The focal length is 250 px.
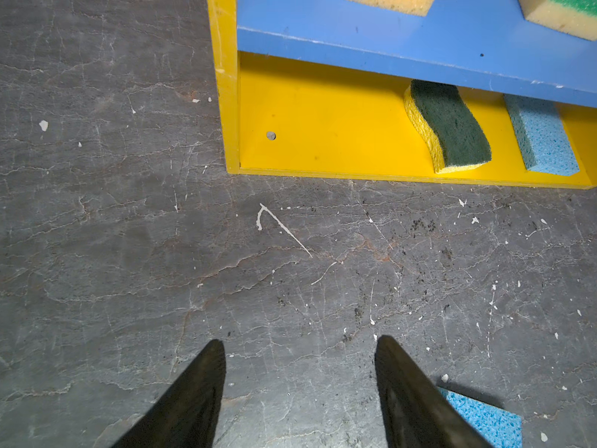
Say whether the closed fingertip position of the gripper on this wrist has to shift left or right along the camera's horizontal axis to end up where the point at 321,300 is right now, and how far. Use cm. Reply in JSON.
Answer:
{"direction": "right", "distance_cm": 2.1}

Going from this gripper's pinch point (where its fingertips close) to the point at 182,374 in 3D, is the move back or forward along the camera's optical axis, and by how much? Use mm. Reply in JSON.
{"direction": "back", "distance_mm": 20}

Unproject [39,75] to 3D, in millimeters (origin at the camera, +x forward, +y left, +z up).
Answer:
(234, 244, 131)

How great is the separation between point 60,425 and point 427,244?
1.095ft

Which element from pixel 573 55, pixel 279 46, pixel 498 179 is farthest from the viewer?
pixel 498 179

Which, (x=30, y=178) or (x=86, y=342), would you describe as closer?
(x=86, y=342)

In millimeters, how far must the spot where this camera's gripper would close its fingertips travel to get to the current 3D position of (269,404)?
139

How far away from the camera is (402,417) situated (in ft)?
0.256

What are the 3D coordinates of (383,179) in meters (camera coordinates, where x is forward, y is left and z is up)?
(0.280, -0.097, 0.048)

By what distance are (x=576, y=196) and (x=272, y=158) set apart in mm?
432

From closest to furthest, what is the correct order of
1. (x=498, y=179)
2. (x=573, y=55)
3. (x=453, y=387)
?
1. (x=573, y=55)
2. (x=453, y=387)
3. (x=498, y=179)

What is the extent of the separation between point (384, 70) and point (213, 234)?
18.0cm

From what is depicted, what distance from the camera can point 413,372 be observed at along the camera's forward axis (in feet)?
0.248

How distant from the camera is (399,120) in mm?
298

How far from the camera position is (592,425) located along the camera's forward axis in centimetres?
25.8

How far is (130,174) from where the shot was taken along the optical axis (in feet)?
0.749

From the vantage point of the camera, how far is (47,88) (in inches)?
9.17

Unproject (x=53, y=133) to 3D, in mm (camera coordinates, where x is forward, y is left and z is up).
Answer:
(224, 218, 76)

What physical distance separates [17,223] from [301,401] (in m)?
0.261

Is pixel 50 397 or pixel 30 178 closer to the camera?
pixel 50 397

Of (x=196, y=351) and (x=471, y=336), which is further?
(x=471, y=336)

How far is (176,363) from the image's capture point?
0.649ft

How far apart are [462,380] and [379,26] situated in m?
0.287

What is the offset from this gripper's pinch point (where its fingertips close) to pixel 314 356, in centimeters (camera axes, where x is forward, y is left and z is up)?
(12.3, -1.3, -6.0)

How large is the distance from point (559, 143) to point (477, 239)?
0.189 m

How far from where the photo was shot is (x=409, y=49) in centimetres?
13.9

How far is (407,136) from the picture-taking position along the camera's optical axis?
0.965 feet
